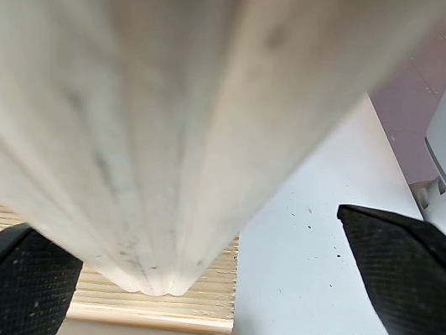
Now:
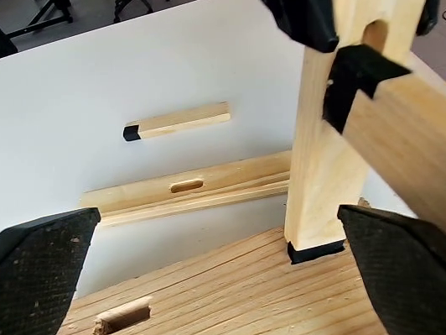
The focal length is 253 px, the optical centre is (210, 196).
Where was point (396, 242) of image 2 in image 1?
on the gripper
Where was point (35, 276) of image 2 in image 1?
on the gripper
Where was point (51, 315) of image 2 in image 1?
on the gripper
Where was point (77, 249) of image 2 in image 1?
on the gripper
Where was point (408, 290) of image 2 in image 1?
on the gripper
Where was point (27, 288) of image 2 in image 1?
on the gripper
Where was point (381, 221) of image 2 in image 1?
on the gripper
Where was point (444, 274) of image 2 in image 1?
on the gripper
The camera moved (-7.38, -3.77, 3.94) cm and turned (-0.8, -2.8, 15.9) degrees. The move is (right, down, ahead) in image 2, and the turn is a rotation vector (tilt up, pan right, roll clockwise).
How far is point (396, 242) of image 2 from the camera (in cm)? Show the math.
Same point in image 1: it moves with the camera, so can't triangulate
Depth by eye ≈ 6.5 cm
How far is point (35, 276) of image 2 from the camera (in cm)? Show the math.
Same point in image 1: it moves with the camera, so can't triangulate
Depth by eye ≈ 6.4 cm
